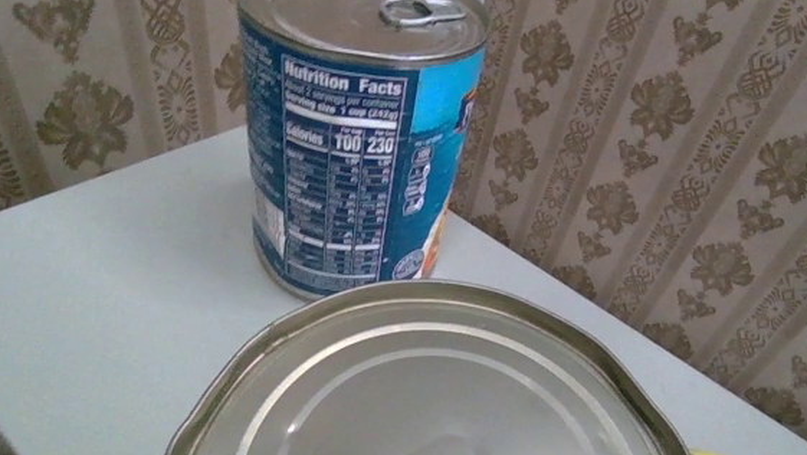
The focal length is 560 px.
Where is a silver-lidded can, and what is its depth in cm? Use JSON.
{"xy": [363, 49], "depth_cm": 16.2}
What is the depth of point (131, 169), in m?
0.28
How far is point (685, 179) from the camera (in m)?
0.60
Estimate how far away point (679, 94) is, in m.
0.56
